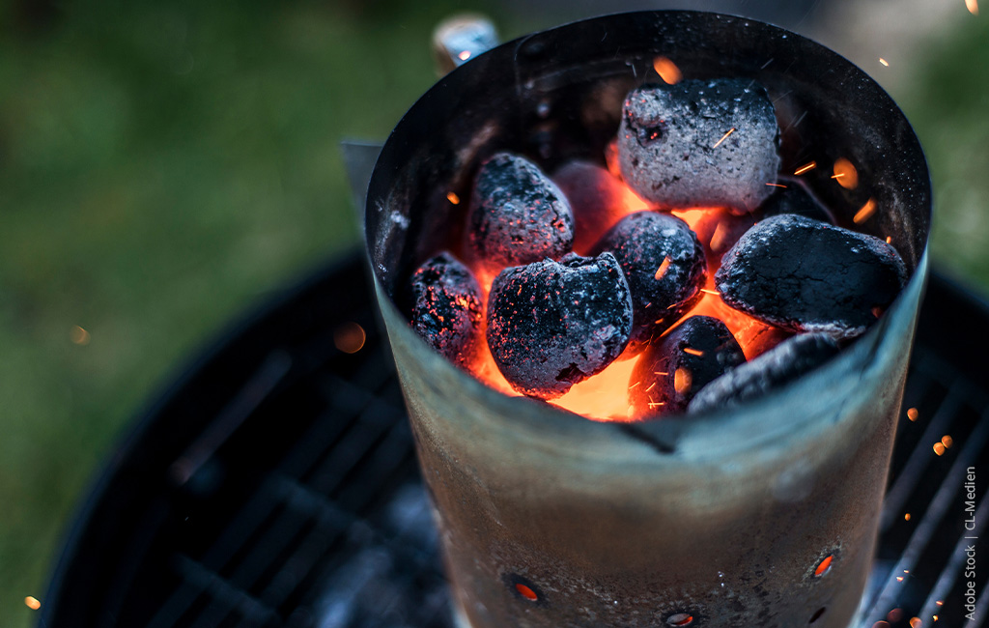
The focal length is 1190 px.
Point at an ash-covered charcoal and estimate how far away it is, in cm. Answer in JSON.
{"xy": [811, 275], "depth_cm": 38.5}
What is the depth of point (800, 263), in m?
0.387
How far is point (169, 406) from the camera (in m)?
0.573
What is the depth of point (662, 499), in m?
0.350
